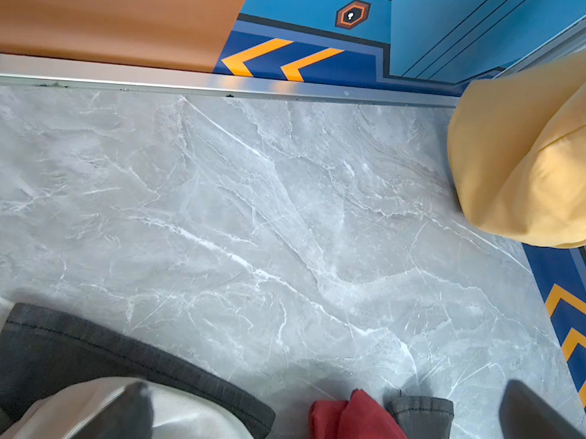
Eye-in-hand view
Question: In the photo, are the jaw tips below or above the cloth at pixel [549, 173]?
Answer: below

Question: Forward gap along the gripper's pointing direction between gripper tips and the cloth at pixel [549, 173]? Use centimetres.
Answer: 30.8

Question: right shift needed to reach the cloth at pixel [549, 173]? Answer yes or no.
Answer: yes

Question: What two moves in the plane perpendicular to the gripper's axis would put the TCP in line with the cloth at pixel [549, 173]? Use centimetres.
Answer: 25.3 right, then 6.9 down

